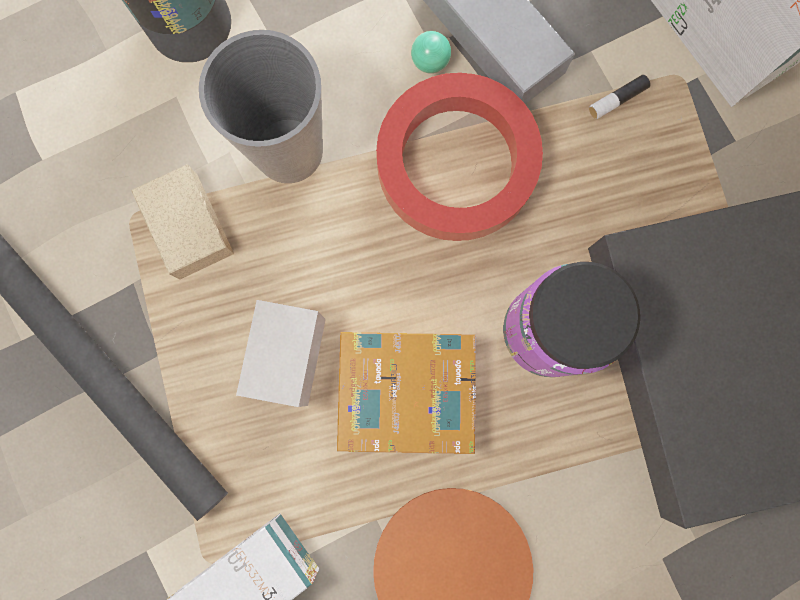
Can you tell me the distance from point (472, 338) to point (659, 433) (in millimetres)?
125

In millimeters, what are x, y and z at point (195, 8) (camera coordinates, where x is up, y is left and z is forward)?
(184, 129, 446)

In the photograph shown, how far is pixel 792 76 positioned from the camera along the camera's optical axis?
498 millimetres

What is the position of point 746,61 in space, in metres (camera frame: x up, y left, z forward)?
(0.154, -0.223, 0.455)

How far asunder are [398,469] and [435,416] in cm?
5.0

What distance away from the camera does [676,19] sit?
0.492 m

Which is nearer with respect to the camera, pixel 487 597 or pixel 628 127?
pixel 487 597

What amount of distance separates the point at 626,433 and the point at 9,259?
0.418 metres

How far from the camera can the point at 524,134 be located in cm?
46.7

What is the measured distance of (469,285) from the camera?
47.8 cm

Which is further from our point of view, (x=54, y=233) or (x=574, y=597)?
(x=54, y=233)

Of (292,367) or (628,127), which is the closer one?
(292,367)

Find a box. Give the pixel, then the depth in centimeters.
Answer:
[406, 393], 44.1 centimeters

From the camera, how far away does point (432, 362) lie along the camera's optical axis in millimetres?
444

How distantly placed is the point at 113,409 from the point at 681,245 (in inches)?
14.52

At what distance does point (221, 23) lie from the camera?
1.588ft

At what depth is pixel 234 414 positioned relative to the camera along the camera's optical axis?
1.532ft

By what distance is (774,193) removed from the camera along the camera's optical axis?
48.7cm
